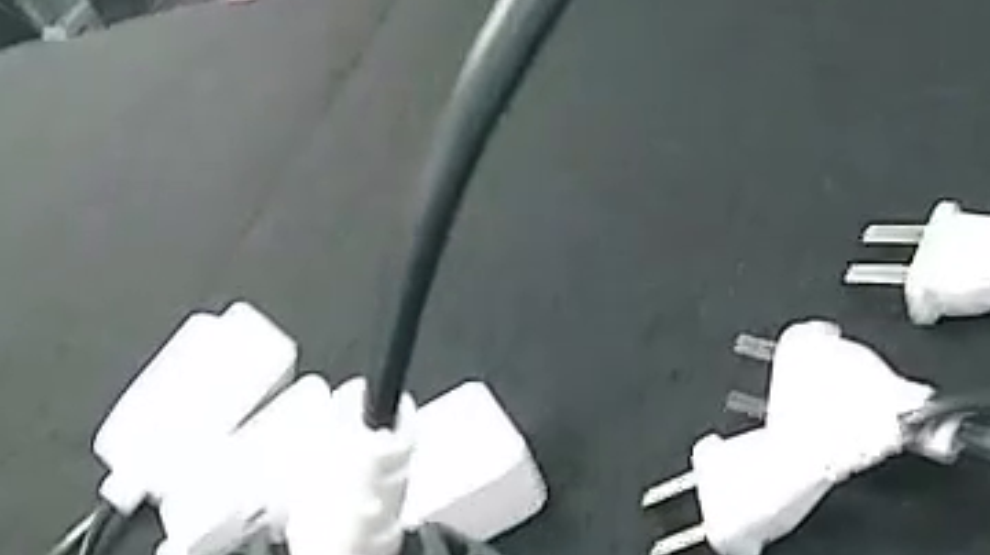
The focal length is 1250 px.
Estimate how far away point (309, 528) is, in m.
0.12
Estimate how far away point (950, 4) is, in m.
0.32
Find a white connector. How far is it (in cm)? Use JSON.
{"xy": [977, 265], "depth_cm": 25.2}
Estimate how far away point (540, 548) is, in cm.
26.0
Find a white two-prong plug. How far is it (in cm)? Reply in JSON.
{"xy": [837, 408], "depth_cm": 22.2}
